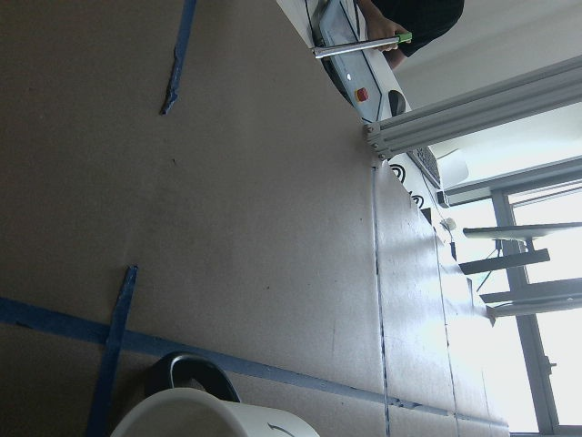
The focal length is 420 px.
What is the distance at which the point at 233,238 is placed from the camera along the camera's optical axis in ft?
1.054

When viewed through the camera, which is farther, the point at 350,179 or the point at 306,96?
the point at 350,179

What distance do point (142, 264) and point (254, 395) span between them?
5.20 inches

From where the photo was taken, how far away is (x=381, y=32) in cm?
123.0

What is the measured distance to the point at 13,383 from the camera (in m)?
0.173

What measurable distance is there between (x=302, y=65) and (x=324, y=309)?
0.942 ft

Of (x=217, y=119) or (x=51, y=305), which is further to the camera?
(x=217, y=119)

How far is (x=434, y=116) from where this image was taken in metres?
0.612

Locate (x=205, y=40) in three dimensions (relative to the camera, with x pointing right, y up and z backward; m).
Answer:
(-0.069, 0.146, -0.343)

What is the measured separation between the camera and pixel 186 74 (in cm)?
31.4

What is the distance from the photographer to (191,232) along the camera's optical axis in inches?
11.16

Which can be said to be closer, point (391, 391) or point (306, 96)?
point (306, 96)

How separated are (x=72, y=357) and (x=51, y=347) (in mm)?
11

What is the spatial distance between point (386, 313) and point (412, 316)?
0.384 ft

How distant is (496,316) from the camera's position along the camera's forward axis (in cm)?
159.0

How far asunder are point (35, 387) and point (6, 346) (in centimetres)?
2.2

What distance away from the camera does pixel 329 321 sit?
0.432 m

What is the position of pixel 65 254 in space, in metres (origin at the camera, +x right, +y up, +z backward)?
(-0.109, -0.017, -0.205)

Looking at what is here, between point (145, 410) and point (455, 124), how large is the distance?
1.870ft

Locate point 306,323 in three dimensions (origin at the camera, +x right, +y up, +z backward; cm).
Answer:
(1.4, -9.5, -39.0)

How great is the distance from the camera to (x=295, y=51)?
493 mm

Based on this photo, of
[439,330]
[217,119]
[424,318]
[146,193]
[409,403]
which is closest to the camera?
[146,193]

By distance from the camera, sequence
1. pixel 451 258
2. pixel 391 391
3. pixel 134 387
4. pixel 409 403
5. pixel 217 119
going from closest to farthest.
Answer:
pixel 134 387 → pixel 217 119 → pixel 391 391 → pixel 409 403 → pixel 451 258
